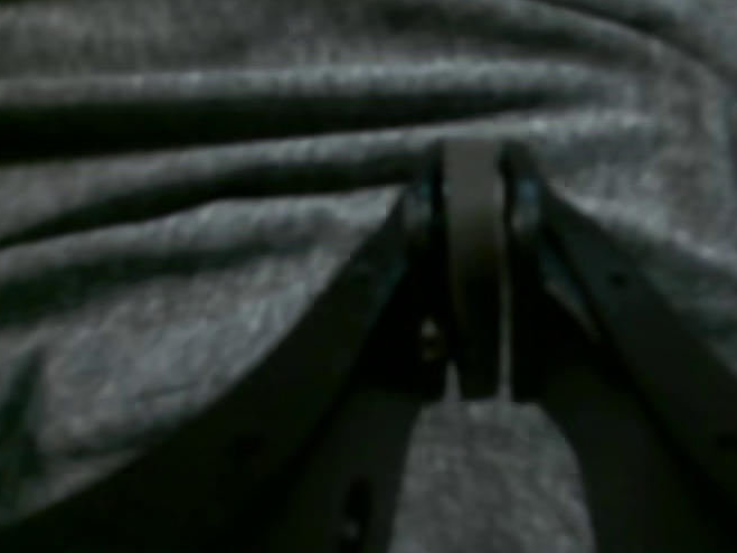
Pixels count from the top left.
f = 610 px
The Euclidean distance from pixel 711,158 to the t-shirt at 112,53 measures 14 cm.
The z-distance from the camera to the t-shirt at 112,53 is 16 cm.
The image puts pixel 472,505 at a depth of 12 cm.
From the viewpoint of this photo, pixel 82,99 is 15 cm away.
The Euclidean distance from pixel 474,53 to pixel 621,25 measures 4 cm.
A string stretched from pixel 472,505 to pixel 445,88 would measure 9 cm.
